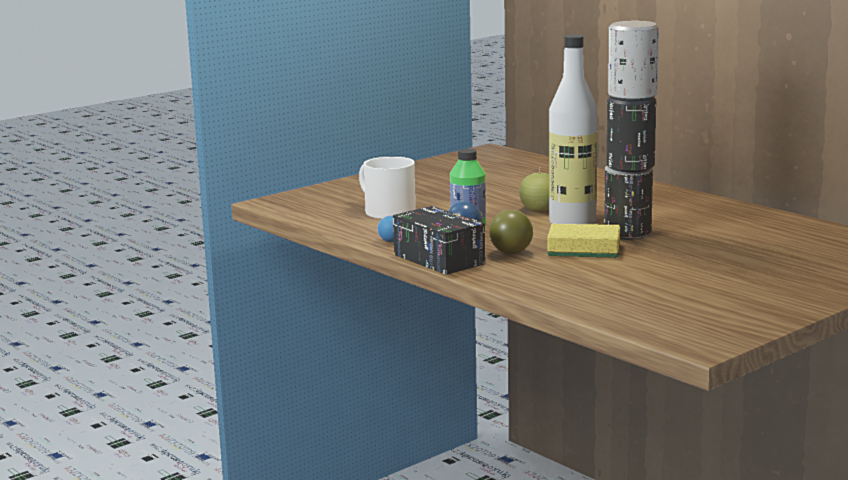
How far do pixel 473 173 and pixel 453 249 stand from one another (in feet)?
0.755

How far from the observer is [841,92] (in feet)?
7.278

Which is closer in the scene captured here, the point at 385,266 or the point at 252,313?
the point at 385,266

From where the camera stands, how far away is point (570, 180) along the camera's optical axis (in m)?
2.210

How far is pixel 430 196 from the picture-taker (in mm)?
2430

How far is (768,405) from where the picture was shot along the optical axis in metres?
2.469

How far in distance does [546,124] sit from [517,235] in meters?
0.714

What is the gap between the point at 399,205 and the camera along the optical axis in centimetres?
230.4

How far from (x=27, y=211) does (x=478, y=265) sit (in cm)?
322.3

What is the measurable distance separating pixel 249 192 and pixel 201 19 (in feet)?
1.082

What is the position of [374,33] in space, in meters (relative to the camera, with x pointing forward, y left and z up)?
(2.632, 0.094, 0.391)

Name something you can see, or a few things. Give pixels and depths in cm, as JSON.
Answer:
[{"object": "bottle", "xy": [468, 181], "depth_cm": 221.1}]

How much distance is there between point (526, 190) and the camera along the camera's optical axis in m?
2.293

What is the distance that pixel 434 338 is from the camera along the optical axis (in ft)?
9.535

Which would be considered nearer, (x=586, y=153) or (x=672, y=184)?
(x=586, y=153)

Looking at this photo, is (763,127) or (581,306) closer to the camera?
(581,306)

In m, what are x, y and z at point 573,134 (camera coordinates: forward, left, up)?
(2.187, -0.235, 0.166)

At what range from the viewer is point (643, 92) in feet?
6.844
